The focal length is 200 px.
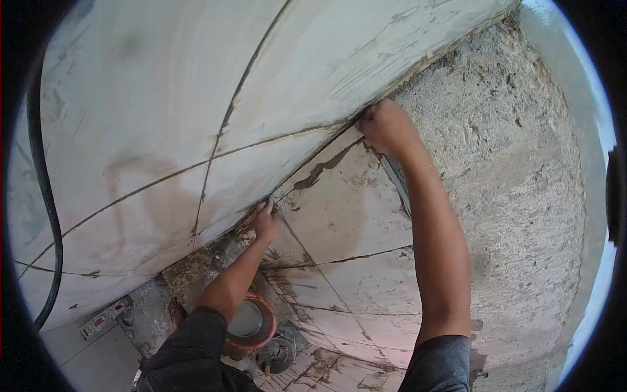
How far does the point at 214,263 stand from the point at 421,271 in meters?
1.020

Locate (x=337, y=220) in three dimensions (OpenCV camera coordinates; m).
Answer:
(0.055, 0.060, 0.513)

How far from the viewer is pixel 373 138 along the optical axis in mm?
291

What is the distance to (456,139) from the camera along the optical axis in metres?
0.270

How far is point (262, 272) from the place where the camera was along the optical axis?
109.2 centimetres

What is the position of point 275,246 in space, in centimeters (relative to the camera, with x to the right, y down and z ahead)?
(-17.0, 20.7, 81.5)

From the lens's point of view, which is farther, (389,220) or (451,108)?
(389,220)

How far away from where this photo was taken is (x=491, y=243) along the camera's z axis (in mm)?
285

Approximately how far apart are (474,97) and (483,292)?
1.441 feet

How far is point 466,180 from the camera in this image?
0.283 metres

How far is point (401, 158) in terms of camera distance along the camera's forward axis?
251 mm

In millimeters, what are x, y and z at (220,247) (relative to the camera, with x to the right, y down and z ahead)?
(-526, 276, 998)

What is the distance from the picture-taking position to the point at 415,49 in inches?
6.34

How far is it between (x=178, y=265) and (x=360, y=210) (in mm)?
945

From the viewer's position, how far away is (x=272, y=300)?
43.03 inches

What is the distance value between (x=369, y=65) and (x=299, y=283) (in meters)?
0.866

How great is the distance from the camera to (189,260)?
33.99 inches

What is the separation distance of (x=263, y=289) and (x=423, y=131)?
3.865ft

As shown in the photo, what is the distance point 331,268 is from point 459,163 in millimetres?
499
